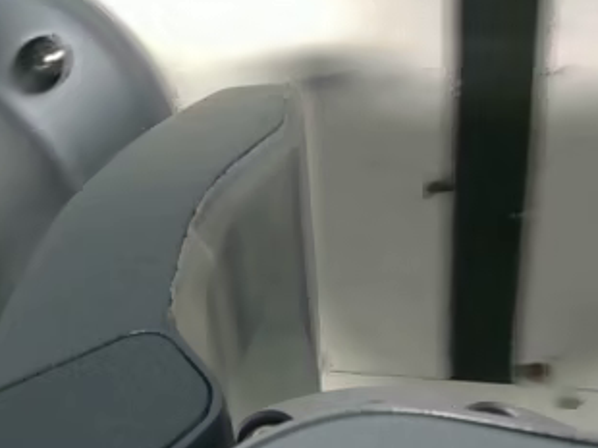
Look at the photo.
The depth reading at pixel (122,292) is 0.08 metres.
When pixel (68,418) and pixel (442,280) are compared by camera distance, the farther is pixel (442,280).
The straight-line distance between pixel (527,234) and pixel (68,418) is 0.14 metres.
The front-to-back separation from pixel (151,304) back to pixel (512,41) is 0.08 metres.
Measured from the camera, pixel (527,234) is 0.19 metres away.
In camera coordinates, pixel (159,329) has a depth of 0.08 metres.
